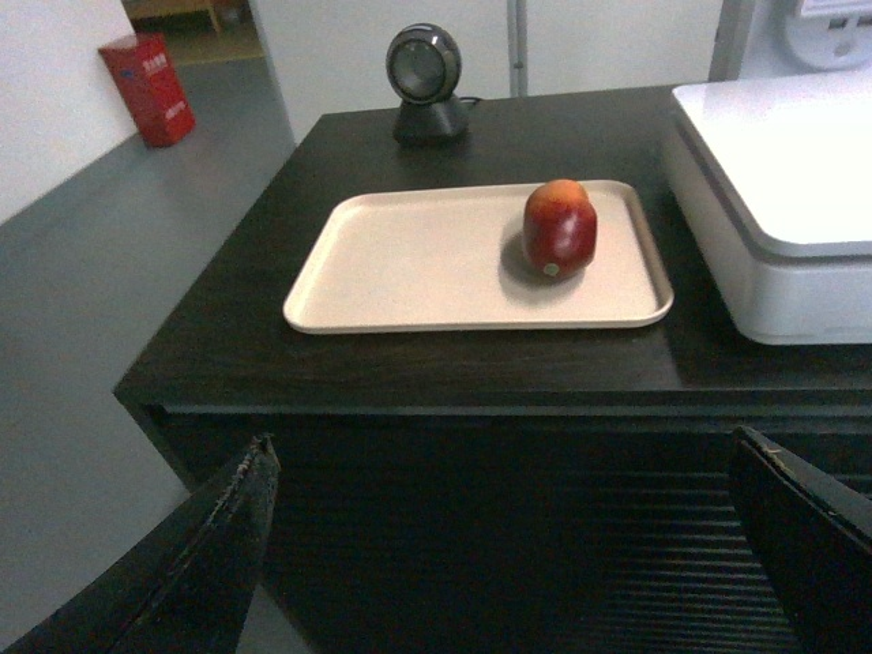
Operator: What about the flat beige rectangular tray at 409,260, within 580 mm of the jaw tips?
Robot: yes
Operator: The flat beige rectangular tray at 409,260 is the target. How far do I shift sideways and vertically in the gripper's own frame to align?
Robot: left by 43 mm, down by 125 mm
